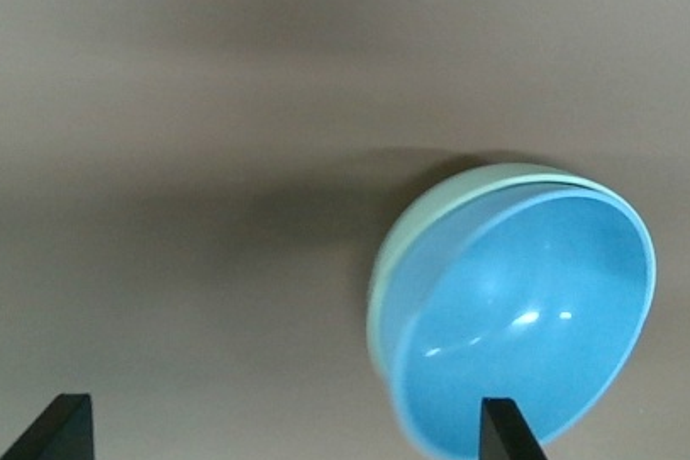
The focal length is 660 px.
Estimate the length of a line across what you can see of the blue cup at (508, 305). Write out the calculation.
Physical span ≈ 13.5 cm
Edge pixels: (372, 351), (654, 257)
Span in the image = sqrt((654 - 372)^2 + (351 - 257)^2) = 297 px
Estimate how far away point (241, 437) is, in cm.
36.9
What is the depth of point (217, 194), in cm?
30.9
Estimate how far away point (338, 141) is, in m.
0.309
